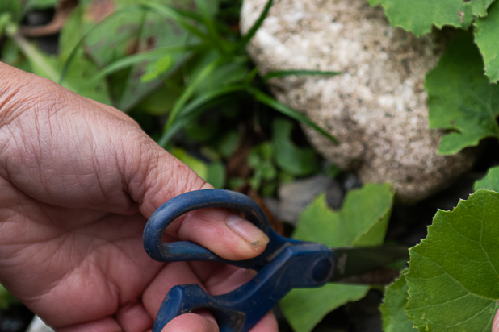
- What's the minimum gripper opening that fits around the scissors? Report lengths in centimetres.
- 6.6 centimetres.
